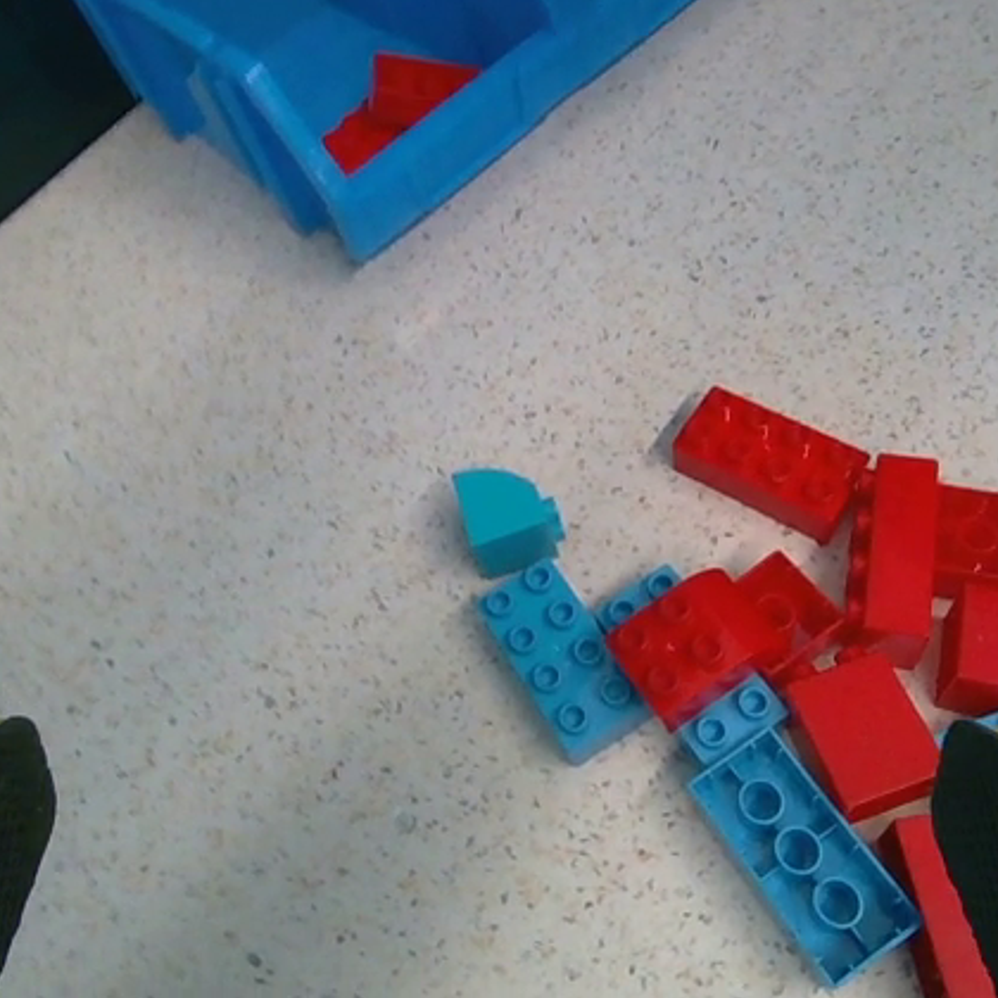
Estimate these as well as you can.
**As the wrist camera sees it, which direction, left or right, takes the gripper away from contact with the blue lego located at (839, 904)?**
Left.

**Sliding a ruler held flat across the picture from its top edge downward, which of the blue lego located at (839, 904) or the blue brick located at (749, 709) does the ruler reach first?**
The blue brick.

